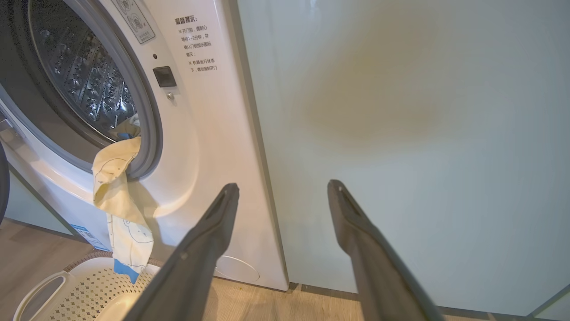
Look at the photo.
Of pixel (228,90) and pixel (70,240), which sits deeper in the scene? pixel (70,240)
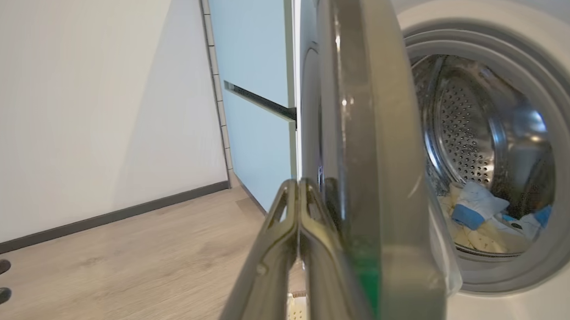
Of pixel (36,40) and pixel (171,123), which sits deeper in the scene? pixel (171,123)
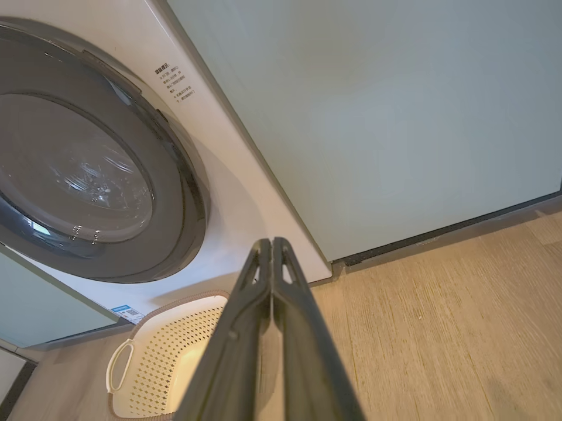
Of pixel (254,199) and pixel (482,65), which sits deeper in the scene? pixel (254,199)
